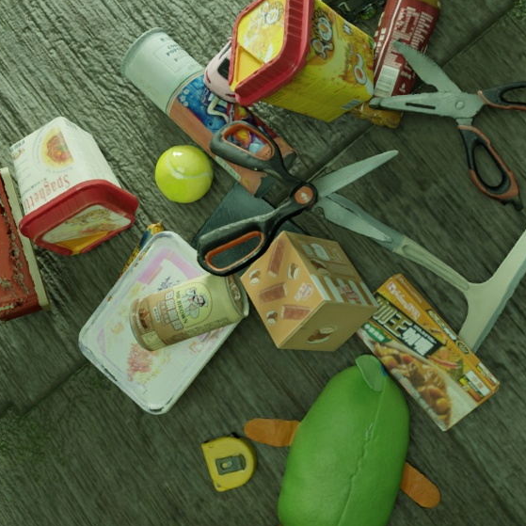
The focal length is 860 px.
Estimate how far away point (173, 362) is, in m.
0.94
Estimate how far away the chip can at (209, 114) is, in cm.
96.1
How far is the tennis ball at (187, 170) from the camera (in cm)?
96.8
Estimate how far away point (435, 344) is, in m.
0.88
